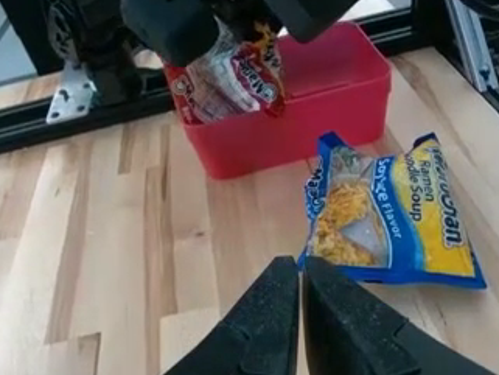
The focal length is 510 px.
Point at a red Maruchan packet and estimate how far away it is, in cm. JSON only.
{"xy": [229, 84], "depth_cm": 41.5}
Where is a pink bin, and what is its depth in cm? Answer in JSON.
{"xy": [336, 69], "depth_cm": 52.7}
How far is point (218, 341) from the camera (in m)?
0.068
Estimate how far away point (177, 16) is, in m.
0.315
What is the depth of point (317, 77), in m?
0.533
